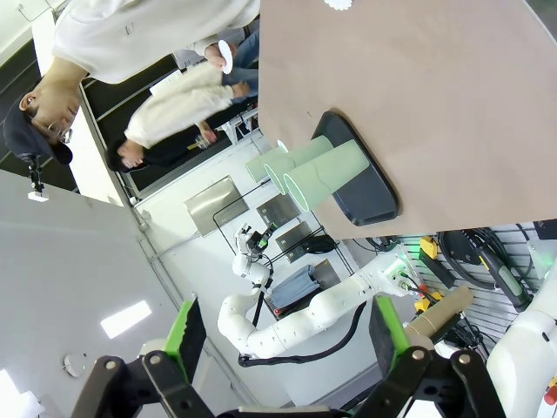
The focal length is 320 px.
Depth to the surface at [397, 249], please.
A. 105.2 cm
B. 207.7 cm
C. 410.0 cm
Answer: A
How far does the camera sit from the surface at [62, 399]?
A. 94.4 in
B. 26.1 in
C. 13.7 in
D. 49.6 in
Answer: D
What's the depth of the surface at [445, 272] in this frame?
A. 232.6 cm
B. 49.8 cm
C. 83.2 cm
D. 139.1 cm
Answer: C
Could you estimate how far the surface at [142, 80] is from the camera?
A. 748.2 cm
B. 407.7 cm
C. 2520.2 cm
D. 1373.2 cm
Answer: B
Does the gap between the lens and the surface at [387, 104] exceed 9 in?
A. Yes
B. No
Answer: A
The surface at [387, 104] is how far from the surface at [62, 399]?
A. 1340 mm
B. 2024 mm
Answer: B
